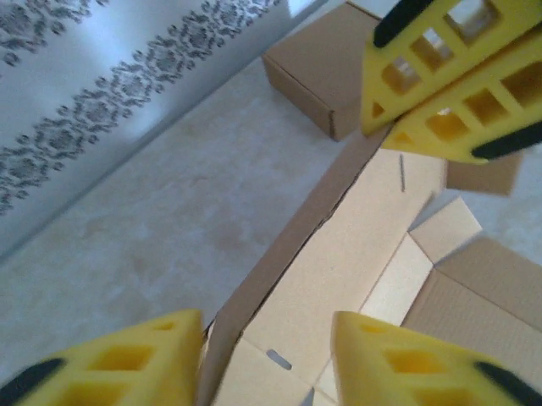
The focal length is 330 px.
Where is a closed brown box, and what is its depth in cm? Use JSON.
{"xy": [313, 59], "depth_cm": 43.2}
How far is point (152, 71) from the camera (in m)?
0.47
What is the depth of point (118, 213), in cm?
44.6
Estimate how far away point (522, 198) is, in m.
0.34
